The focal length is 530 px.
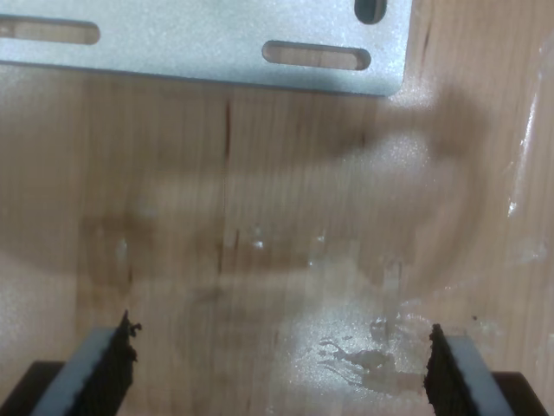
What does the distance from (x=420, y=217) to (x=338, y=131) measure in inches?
1.52

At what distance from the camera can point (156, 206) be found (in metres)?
0.162

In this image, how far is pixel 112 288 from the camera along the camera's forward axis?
0.544 feet

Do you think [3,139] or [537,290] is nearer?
[3,139]

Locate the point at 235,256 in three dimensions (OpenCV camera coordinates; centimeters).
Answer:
(-1.5, 1.6, 16.7)

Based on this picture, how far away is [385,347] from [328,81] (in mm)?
89

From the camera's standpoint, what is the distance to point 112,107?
155mm

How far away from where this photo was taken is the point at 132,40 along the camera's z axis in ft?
0.488

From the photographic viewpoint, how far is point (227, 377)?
175mm

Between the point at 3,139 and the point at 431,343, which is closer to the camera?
the point at 3,139

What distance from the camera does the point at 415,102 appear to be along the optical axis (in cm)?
16.2

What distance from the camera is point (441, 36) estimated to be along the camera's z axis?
0.521 feet

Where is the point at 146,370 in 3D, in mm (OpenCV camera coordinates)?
(-44, 53, 172)

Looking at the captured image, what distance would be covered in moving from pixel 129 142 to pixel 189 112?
0.065ft

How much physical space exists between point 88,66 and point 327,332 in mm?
109

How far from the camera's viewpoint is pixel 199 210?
16.3 cm

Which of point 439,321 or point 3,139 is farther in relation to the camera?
point 439,321

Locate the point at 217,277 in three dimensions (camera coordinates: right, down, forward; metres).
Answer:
(-0.021, 0.023, 0.168)

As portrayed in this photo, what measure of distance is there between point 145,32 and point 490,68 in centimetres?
10.3

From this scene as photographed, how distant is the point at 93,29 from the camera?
0.486 feet

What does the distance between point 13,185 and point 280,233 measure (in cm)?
8.1
